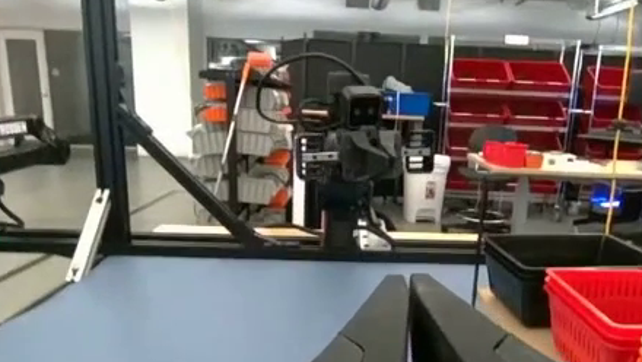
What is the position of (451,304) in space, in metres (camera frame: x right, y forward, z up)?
(0.024, 0.084, -0.023)

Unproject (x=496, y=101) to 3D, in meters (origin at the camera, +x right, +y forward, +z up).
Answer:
(1.601, 4.225, 0.721)

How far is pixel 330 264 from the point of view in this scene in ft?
2.402

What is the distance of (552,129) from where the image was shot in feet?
13.347

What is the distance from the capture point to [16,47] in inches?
185.73

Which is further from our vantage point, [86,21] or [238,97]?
[238,97]

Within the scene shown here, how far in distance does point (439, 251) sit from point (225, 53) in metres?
4.475

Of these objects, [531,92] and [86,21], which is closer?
[86,21]

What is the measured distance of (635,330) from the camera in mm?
279

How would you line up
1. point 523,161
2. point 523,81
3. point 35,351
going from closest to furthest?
1. point 35,351
2. point 523,161
3. point 523,81

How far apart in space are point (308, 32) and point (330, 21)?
0.243 meters

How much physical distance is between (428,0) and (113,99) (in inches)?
175.40

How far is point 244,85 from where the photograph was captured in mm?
2698

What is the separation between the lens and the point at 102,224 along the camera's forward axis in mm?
739

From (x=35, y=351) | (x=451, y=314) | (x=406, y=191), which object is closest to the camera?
(x=451, y=314)

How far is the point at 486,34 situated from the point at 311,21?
1.710 meters

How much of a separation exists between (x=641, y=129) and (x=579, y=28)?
1.620m

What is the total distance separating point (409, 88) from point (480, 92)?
2.220ft

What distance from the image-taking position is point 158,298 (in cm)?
60.6

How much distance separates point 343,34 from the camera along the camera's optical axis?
15.646ft

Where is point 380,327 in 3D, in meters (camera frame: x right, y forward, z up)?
(0.010, 0.074, -0.024)

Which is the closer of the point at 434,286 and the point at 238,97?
the point at 434,286

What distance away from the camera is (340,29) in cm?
476.0
